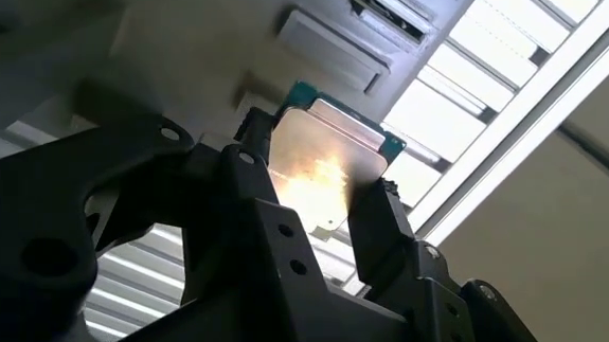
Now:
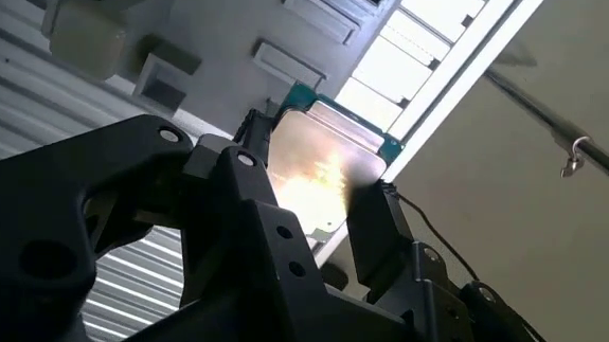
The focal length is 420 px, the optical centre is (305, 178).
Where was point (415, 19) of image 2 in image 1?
[469, 57]
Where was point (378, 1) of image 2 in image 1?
[420, 35]
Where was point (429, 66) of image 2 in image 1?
[481, 117]
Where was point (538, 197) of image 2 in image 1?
[558, 216]
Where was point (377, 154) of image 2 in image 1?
moved
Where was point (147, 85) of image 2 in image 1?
hidden
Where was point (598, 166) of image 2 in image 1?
out of view
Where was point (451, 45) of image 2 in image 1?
[516, 90]
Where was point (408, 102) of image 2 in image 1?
[450, 164]
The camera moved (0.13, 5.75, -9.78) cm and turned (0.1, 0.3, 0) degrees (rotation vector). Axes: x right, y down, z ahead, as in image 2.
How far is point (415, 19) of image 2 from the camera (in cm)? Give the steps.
Same point in image 1: (469, 57)
Lens distortion: small
Without the rotation = (469, 57) rotated by (-0.1, -0.3, 0) degrees = (466, 58)
Shift in x = 466 − 415 = 51 px
Pixels from centre = 466 − 305 = 161 px
Depth = (focal length × move right − pixels from centre × move ahead) ÷ shift = (420 × 0.13 − 161 × (-9.78)) ÷ 51 = (54.6 − (-1574.58)) ÷ 51 = 1629.18 ÷ 51 = 31.9 cm
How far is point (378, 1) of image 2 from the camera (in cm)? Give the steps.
Same point in image 1: (420, 35)
Lens distortion: small
Without the rotation = (420, 35) rotated by (-0.1, -0.3, 0) degrees = (418, 36)
Shift in x = 418 − 378 = 40 px
Pixels from centre = 418 − 305 = 113 px
Depth = (focal length × move right − pixels from centre × move ahead) ÷ shift = (420 × 0.13 − 113 × (-9.78)) ÷ 40 = (54.6 − (-1105.14)) ÷ 40 = 1159.74 ÷ 40 = 29.0 cm
